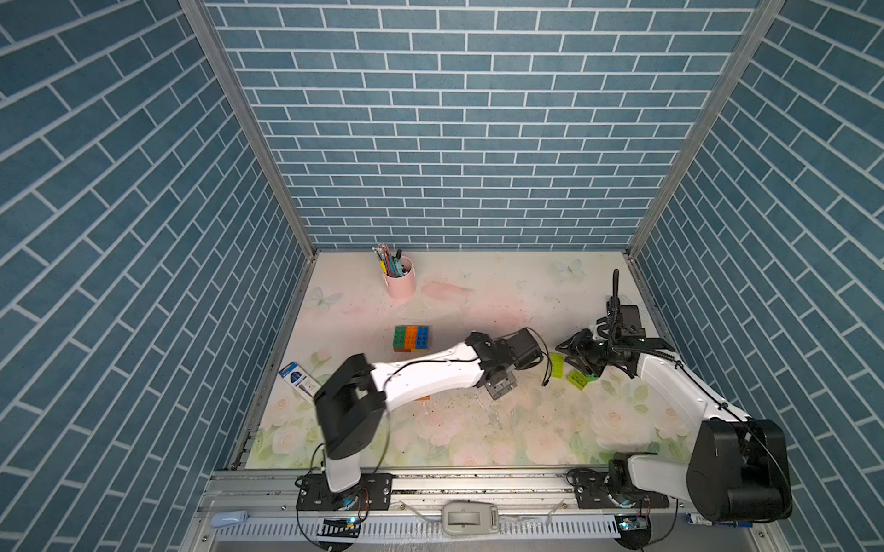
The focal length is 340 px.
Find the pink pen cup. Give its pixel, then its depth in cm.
(399, 274), 104.1 cm
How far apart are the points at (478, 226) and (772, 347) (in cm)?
83.5
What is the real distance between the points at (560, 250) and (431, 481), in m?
0.872
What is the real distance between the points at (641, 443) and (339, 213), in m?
1.103
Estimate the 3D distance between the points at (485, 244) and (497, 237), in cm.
5.0
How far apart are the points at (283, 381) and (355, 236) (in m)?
0.539
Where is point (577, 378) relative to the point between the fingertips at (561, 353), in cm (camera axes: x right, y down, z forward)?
5.3, 7.5, 3.1
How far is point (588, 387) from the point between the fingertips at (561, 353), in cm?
13.4
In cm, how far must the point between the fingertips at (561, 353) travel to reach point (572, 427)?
18.4
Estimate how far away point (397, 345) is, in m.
0.957
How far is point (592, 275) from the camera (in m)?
1.189
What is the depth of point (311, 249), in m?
1.246
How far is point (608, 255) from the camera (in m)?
1.243
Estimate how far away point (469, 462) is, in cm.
79.6
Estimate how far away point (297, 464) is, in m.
0.790
